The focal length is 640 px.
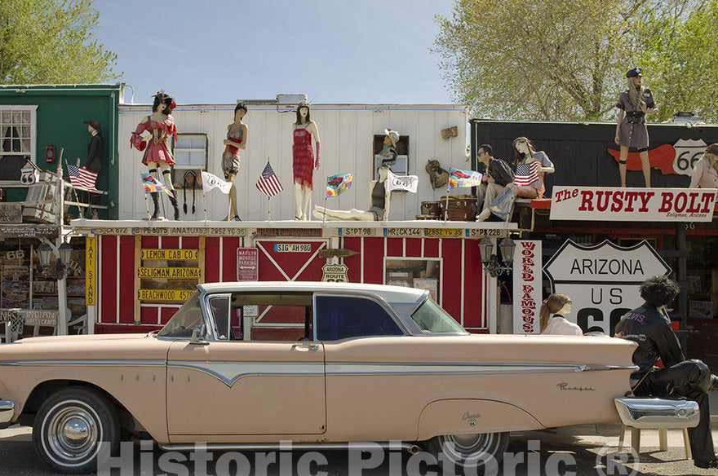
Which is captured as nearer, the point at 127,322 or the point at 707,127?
the point at 127,322

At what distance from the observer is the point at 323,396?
5.18m

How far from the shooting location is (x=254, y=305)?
5.67 metres

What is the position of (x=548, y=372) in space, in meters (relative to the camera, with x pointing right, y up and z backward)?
(1.54, -1.10, -5.19)

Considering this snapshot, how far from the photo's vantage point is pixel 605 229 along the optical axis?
12061 millimetres

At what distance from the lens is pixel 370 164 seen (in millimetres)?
13014

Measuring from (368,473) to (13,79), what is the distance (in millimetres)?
22095

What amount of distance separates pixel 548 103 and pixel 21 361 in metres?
20.5

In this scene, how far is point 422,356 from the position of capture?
5.22m

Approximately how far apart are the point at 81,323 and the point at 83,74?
13682mm

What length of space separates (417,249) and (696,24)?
1578 centimetres

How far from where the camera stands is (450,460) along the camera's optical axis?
5316mm

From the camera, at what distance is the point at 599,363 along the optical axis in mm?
5196

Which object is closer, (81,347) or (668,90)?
(81,347)

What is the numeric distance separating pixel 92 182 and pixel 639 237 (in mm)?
10426

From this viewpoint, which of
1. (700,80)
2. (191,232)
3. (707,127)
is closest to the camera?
(191,232)

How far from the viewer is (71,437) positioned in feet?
17.6

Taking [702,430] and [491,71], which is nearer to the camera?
[702,430]

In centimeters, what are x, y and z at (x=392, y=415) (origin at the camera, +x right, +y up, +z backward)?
(28, -144, -520)

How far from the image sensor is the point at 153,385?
525 centimetres

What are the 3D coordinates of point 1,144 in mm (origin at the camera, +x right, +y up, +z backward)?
(-7258, 1894, -13169)

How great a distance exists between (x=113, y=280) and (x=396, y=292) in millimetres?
6223

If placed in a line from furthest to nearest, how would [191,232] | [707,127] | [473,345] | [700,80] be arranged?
[700,80]
[707,127]
[191,232]
[473,345]
